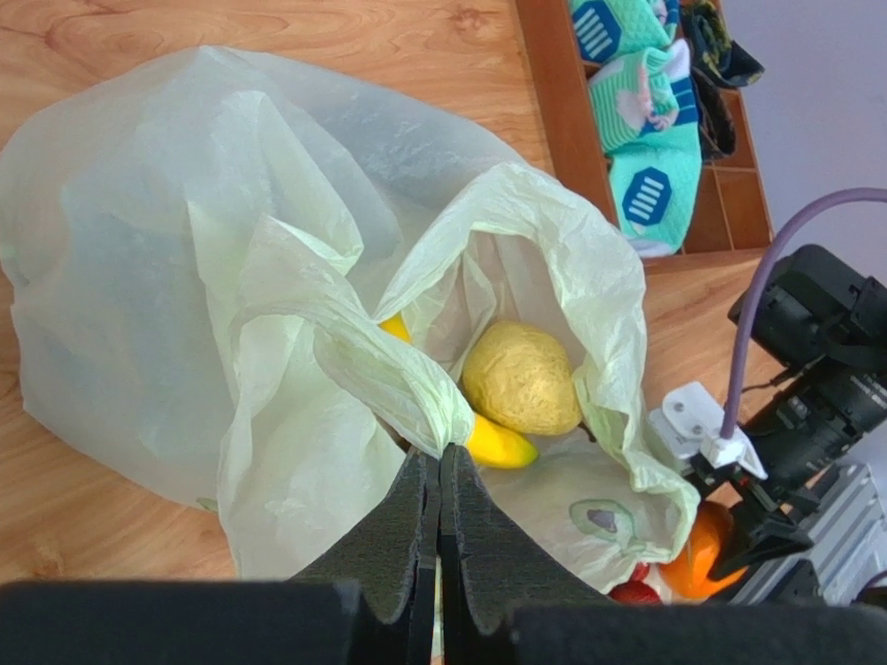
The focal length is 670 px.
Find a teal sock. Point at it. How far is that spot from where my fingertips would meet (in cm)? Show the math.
Where the fingertips would meet: at (440, 463), depth: about 14.9 cm
Teal sock: at (611, 39), depth: about 55.1 cm
Ahead = object depth - fingertip depth = 55.1 - 14.9 = 40.2 cm
Right of the fingertips: about 13.9 cm
Down from the fingertips: about -29.9 cm
Total distance = sqrt(ahead^2 + right^2 + down^2) = sqrt(40.2^2 + 13.9^2 + (-29.9)^2) = 52.0 cm
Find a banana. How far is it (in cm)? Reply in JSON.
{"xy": [500, 450], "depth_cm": 44.0}
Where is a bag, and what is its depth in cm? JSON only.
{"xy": [207, 194], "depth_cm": 25.3}
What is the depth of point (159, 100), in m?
0.255
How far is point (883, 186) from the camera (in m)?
0.730
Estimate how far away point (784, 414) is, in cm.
44.4
